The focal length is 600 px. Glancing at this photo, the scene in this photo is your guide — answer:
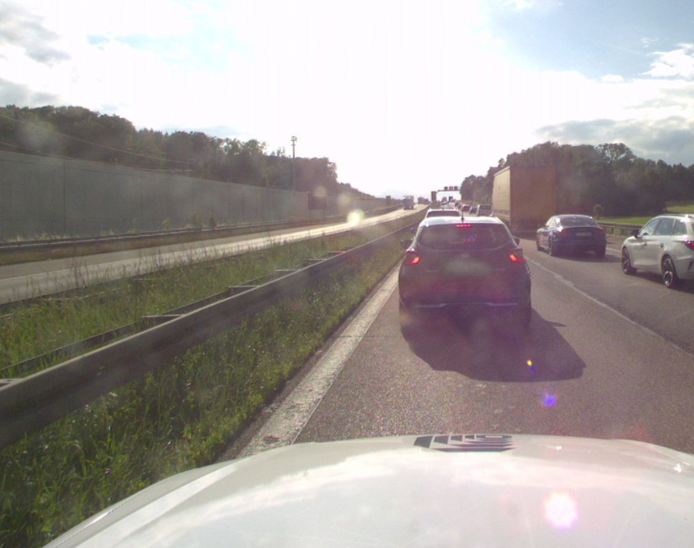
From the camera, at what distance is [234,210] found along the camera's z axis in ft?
242

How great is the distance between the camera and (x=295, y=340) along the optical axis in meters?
7.16

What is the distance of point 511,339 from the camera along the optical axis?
7.07 meters

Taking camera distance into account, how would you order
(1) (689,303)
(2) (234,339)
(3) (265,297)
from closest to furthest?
(2) (234,339) → (3) (265,297) → (1) (689,303)

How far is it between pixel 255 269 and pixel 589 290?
5.98 metres

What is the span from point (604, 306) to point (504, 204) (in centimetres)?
2736

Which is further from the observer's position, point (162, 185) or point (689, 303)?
point (162, 185)

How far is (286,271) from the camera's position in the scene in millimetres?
9248

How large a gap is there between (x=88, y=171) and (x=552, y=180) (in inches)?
1263

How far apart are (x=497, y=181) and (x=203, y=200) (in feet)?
115

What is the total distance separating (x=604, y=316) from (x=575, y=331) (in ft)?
4.12

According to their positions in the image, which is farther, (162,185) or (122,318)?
(162,185)

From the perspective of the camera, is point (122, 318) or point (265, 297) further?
point (265, 297)

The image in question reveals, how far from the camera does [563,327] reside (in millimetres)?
7539

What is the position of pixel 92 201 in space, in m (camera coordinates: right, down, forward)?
(-17.30, -5.26, 45.93)

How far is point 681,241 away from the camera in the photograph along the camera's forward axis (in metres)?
10.3

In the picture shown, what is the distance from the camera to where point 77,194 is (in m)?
44.1

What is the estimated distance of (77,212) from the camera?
44196 millimetres

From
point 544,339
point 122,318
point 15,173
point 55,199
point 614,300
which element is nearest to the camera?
point 122,318

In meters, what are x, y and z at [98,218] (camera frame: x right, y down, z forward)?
(-17.16, -4.10, 46.63)

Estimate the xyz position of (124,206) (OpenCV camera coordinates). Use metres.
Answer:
(-16.58, -5.38, 49.93)

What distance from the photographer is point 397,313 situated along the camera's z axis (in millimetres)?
9109

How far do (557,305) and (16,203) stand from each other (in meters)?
36.9
